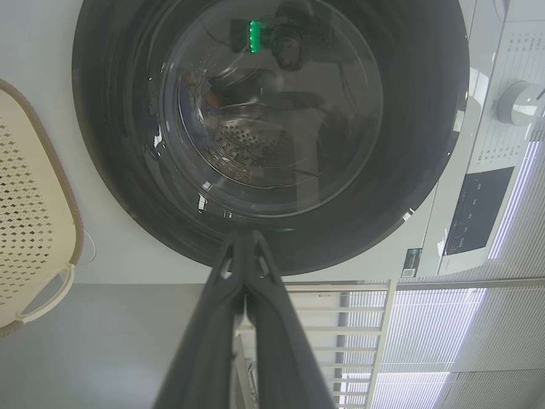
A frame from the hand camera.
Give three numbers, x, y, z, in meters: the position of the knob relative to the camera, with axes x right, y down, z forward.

[0.348, -0.142, 0.363]

